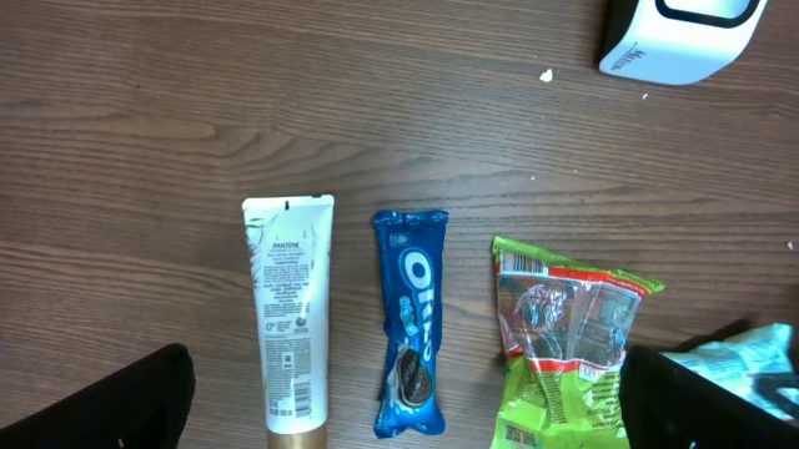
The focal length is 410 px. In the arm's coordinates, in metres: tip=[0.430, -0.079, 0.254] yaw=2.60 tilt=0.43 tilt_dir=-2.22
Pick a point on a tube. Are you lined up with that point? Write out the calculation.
Tube: at (287, 222)
Going straight down, the gripper lands at: (385, 259)
Error right in the image ≈ -0.082 m
Error up in the image ≈ 0.029 m
Image right, in the arm's axes = (cos(yaw), sin(yaw)) = (cos(2.60), sin(2.60)) = (-0.857, 0.516)
Image up, in the arm's axes = (-sin(yaw), cos(yaw)) = (-0.516, -0.857)
Move = error right × image right + error up × image up = -0.082 × (-0.857, 0.516) + 0.029 × (-0.516, -0.857) = (0.055, -0.067) m
Target = tip + move = (0.430, -0.079) + (0.055, -0.067) = (0.485, -0.146) m
Distance to move = √(0.055² + (-0.067)²) = 0.087 m
Lined up (within 0.02 m)? 0.087 ≥ 0.02, so no
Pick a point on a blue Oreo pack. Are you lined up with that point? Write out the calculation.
Blue Oreo pack: at (408, 231)
Going straight down, the gripper lands at: (385, 259)
Error right in the image ≈ 0.018 m
Error up in the image ≈ 0.024 m
Image right, in the arm's axes = (cos(yaw), sin(yaw)) = (cos(2.60), sin(2.60)) = (-0.857, 0.516)
Image up, in the arm's axes = (-sin(yaw), cos(yaw)) = (-0.516, -0.857)
Move = error right × image right + error up × image up = 0.018 × (-0.857, 0.516) + 0.024 × (-0.516, -0.857) = (-0.028, -0.011) m
Target = tip + move = (0.430, -0.079) + (-0.028, -0.011) = (0.402, -0.090) m
Distance to move = √((-0.028)² + (-0.011)²) = 0.030 m
Lined up (within 0.02 m)? 0.030 ≥ 0.02, so no
